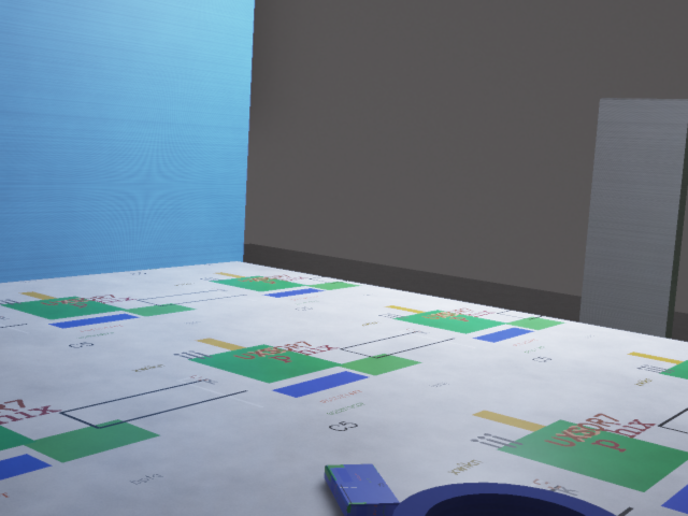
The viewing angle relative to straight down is 83°.
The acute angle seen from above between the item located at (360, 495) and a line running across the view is 77°.
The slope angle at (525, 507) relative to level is 90°.
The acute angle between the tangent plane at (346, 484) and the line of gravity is 90°.
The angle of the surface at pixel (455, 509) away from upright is 0°.
